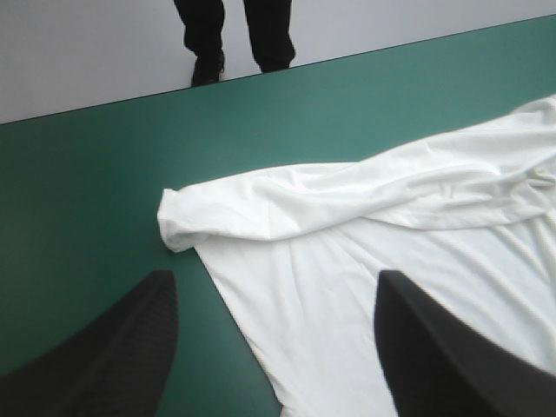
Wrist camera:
Query: Range to the cloth at (450, 208)?
A. 50.2 cm
B. 71.9 cm
Result: A
Query: How much left-right adjustment before the fingers are lined up with the cloth at (450, 208)?
A. right: 20.6 cm
B. left: 20.6 cm
Result: A
